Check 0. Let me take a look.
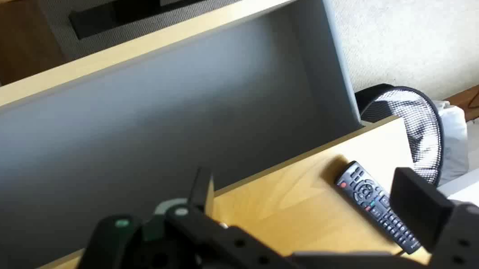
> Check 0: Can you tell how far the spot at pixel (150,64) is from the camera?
0.671 m
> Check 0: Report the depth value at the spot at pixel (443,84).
1.440 m
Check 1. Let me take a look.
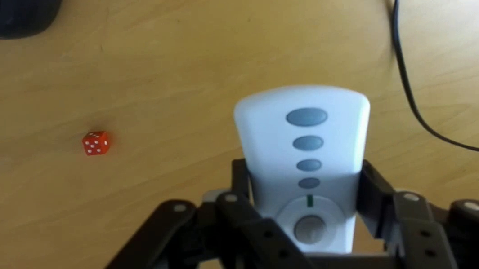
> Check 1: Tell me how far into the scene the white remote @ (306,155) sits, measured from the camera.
0.143 m
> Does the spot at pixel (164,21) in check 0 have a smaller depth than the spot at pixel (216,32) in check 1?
No
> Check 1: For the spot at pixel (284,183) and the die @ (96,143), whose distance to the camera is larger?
The die @ (96,143)
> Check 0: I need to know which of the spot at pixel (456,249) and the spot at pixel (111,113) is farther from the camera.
The spot at pixel (111,113)
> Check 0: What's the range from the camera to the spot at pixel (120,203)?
0.709 m
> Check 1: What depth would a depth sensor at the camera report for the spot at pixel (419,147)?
0.312 m
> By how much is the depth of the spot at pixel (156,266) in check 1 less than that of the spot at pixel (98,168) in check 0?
0.597 m
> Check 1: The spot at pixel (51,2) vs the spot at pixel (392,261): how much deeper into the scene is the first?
0.127 m
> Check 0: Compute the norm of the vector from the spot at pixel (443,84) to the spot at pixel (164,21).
1.190 m
